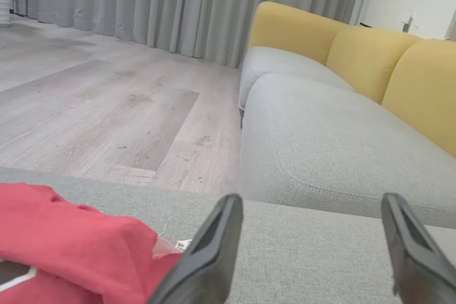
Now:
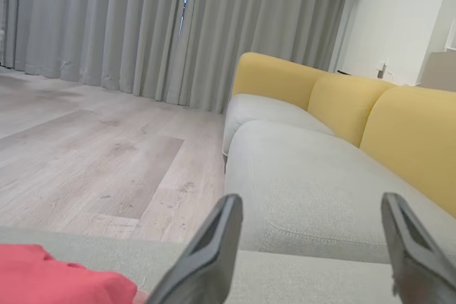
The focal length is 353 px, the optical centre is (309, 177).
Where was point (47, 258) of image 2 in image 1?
[55, 199]
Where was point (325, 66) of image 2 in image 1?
[346, 17]
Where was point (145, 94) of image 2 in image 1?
[160, 45]
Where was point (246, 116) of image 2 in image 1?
[264, 69]
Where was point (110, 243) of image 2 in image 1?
[127, 189]
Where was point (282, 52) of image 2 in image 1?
[302, 2]
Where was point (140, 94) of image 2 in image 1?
[155, 45]
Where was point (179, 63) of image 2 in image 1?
[193, 12]
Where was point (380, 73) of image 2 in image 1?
[405, 26]
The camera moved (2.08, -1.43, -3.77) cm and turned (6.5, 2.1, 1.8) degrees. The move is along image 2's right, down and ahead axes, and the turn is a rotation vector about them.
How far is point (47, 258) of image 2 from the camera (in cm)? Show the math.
Match in image 1: (55, 199)
Lens distortion: too large to triangulate
Depth ≈ 24.6 cm
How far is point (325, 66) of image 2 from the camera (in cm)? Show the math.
Match in image 1: (346, 17)
Lens distortion: small
With the camera's turn undone = (346, 17) rotated by (-6.5, -2.1, -1.8) degrees = (327, 63)
Disparity in y = 63 - 66 = -3 px, too small to triangulate
Depth ≈ 362.5 cm
